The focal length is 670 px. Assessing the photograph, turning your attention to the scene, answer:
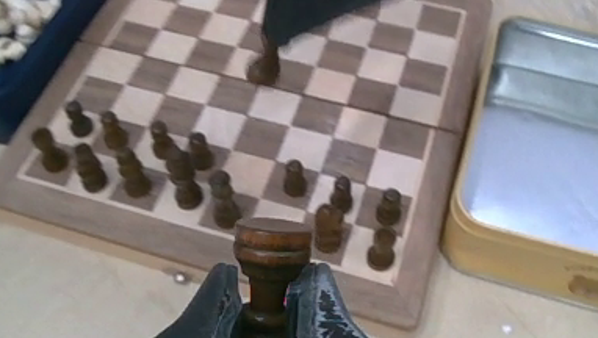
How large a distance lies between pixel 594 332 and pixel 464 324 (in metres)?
0.079

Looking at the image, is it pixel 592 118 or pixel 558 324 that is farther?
pixel 592 118

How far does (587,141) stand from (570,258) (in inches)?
5.31

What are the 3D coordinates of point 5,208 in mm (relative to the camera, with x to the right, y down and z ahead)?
(-183, 25, 425)

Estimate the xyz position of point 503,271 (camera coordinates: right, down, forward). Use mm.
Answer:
(125, 62, 407)

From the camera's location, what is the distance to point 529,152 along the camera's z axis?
0.472 metres

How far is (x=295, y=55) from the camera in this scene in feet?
1.621

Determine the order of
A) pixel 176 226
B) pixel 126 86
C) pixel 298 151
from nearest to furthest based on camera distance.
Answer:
pixel 176 226
pixel 298 151
pixel 126 86

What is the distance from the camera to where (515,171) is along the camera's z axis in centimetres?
46.3

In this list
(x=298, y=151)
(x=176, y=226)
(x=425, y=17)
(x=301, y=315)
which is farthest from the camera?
(x=425, y=17)

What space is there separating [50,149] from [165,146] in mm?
71

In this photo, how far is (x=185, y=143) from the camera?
0.451 metres

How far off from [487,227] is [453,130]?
9.6 cm

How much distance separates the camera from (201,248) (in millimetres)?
408

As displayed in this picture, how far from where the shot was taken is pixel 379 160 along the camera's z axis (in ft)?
1.450

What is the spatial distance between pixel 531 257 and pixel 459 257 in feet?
0.147

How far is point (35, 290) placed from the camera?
42.0 centimetres

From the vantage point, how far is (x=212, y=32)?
509mm

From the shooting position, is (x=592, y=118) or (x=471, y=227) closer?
(x=471, y=227)

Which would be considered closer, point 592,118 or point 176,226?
point 176,226

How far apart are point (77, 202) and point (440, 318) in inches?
9.31

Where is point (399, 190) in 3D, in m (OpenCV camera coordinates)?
(0.065, 0.014, 0.430)

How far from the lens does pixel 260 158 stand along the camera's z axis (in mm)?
444
